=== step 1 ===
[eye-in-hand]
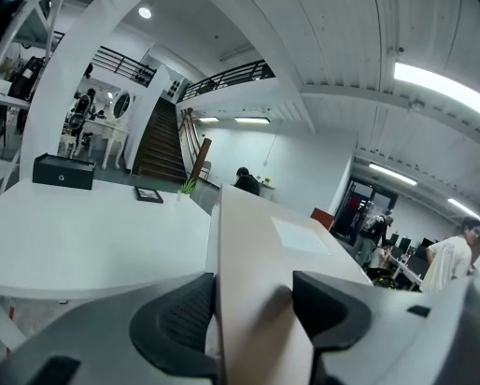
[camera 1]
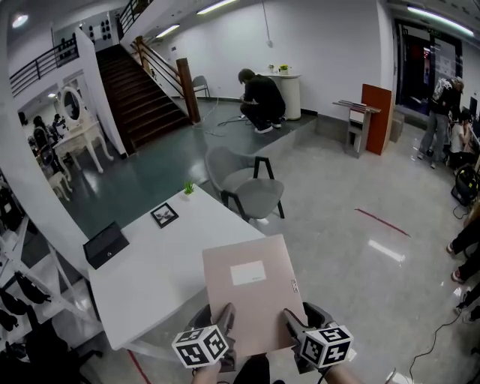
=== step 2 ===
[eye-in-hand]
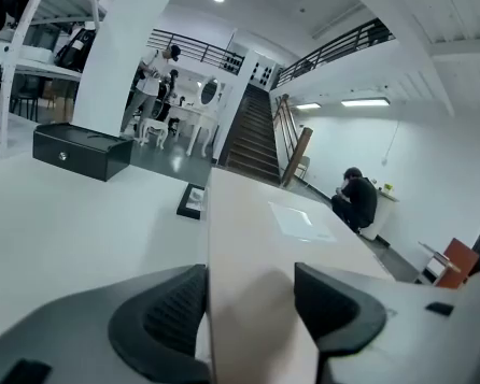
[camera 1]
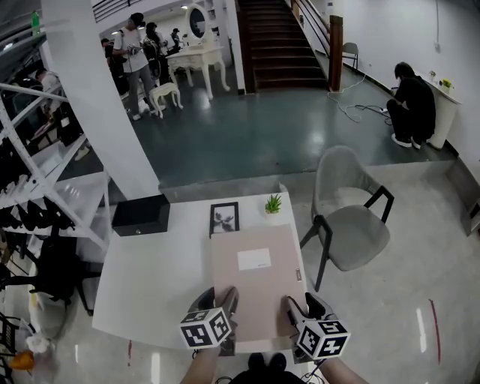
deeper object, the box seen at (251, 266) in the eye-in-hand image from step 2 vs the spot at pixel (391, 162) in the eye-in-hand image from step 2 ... The spot at pixel (391, 162) in the eye-in-hand image from step 2
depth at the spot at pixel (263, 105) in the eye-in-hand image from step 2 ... 511 centimeters
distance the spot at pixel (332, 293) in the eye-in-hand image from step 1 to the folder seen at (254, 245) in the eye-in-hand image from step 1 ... 7 centimeters
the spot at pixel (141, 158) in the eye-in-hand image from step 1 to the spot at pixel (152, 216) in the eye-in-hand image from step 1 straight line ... 282 centimeters
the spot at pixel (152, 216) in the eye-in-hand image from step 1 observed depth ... 48 centimeters
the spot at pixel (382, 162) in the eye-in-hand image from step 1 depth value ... 246 centimeters
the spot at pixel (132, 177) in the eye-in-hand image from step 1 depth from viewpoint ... 240 centimeters
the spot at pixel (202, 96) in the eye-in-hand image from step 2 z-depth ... 309 centimeters
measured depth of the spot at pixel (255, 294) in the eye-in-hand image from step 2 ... 9 centimeters
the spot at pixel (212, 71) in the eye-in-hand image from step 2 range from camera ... 526 centimeters
